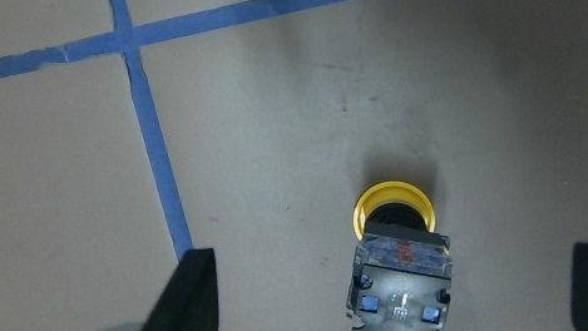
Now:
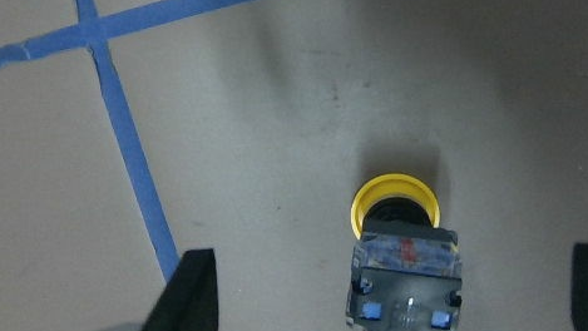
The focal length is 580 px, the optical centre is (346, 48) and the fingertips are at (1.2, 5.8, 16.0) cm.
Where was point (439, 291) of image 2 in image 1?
[431, 288]
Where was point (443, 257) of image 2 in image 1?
[435, 259]
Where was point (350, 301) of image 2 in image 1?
[351, 294]
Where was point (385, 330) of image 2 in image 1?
[381, 321]
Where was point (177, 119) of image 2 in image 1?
[199, 122]
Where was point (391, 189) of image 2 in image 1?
[392, 195]
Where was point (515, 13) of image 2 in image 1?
[513, 39]
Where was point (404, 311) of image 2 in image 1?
[399, 305]
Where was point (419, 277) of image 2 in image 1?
[414, 275]
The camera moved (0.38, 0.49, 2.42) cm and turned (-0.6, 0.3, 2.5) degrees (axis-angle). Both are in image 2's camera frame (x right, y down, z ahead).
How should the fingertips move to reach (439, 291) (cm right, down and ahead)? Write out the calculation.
Match in image 1: (431, 288)
Lens distortion: small
Corrected for the turn = (431, 288) rotated by (0.6, -0.3, -2.5) degrees = (438, 277)
Parallax in y = 277 - 291 = -14 px
Pixels from centre = 277 - 48 = 229 px
Depth = (focal length * move down - pixels from centre * move ahead) / parallax = (580 * 0.49 - 229 * 2.42) / (-14) = (284.2 - 554.18) / (-14) = -269.98 / (-14) = 19.3 cm
Right of the camera = (x - centre x) * depth / focal length = (439 - 346) * 19.3 / 580 = 3.1 cm
Down from the camera = (y - centre y) * depth / focal length = (291 - 48) * 19.3 / 580 = 8.1 cm
Offset = (right, down, depth) - fingertips = (3.1, 8.1, 19.3) - (1.2, 5.8, 16.0) = (1.9, 2.3, 3.3) cm
Would closing now pinch that exact spot? no
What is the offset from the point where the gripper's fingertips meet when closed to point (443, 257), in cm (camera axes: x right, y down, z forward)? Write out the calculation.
Match in image 1: (435, 259)
Lens distortion: small
Corrected for the turn = (435, 259) rotated by (0.6, -0.3, -2.5) degrees = (441, 248)
Parallax in y = 248 - 257 = -9 px, too small to triangulate
Estimated depth ~ 19.4 cm
Right of the camera = (x - centre x) * depth / focal length = (443 - 346) * 19.4 / 580 = 3.2 cm
Down from the camera = (y - centre y) * depth / focal length = (257 - 48) * 19.4 / 580 = 7.0 cm
Offset = (right, down, depth) - fingertips = (3.2, 7.0, 19.4) - (1.2, 5.8, 16.0) = (2.0, 1.2, 3.4) cm
Would closing now pinch that exact spot? no
